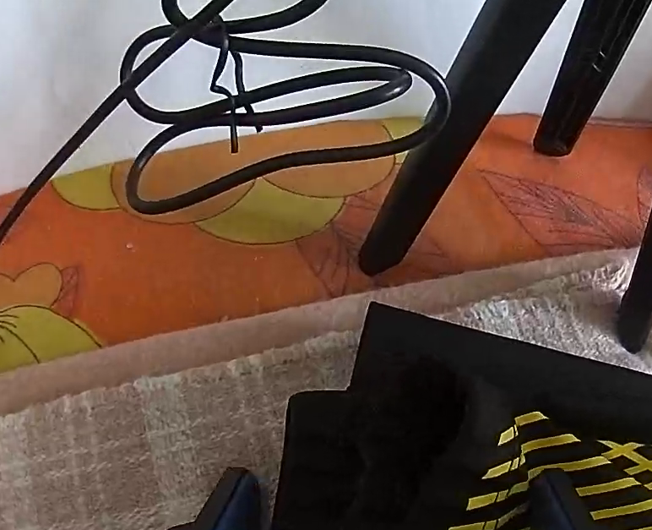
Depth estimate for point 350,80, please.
112 mm

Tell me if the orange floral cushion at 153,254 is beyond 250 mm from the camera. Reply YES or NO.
NO

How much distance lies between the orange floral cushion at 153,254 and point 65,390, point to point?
55 mm

